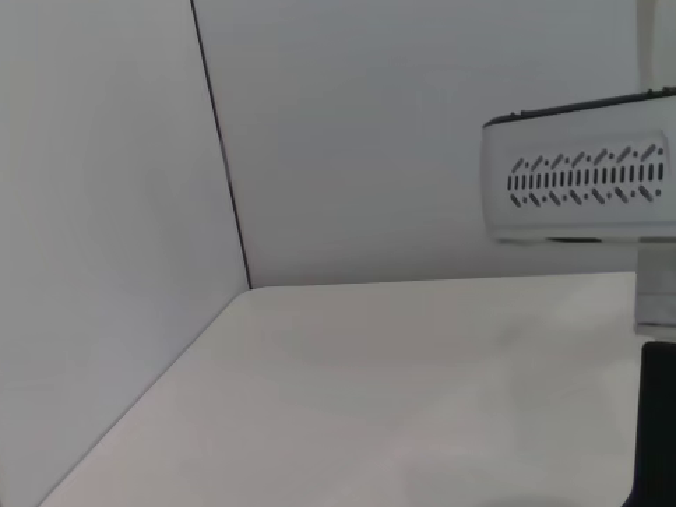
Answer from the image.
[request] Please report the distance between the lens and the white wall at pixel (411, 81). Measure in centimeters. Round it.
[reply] 76 centimeters
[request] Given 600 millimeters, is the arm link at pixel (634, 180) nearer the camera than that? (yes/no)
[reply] yes
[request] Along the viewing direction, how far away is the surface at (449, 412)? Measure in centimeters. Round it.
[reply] 58 centimeters
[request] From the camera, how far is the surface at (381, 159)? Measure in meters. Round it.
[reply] 0.79 meters
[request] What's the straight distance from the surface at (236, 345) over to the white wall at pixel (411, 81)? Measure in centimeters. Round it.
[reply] 28 centimeters
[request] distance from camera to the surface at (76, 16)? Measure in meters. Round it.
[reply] 0.60 meters
